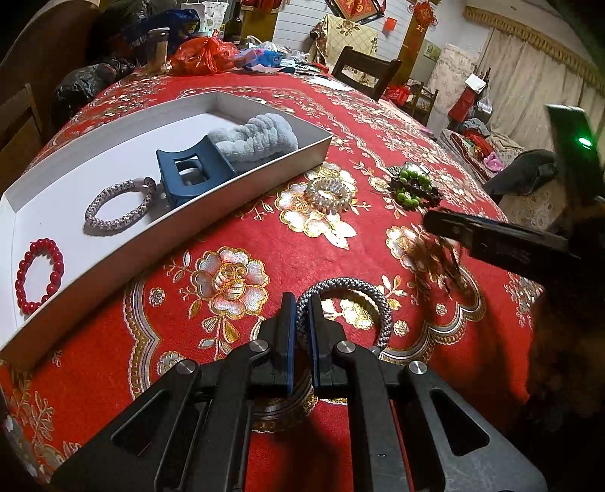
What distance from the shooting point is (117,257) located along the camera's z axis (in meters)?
0.10

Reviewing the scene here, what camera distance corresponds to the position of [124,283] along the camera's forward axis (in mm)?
111

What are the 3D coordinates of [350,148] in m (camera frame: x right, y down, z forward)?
(0.069, -0.132, 0.288)

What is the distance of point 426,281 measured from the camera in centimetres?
16.6

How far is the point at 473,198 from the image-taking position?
307mm

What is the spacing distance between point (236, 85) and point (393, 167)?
1.333ft

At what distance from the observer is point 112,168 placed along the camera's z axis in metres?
0.18

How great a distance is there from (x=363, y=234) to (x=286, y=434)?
15.3cm

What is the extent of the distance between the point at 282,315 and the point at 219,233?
82 mm

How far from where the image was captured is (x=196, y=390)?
0.06 meters

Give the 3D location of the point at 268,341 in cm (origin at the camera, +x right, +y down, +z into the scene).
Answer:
(-1.2, 3.7, 8.6)

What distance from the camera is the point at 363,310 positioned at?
14.0 centimetres

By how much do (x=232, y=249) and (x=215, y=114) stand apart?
25.3 cm

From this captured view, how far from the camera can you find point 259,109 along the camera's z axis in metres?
0.26

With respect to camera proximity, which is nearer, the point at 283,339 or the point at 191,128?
the point at 283,339

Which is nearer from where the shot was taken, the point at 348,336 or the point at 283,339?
the point at 283,339

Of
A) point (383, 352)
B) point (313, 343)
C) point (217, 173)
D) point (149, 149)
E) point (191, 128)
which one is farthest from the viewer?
point (191, 128)
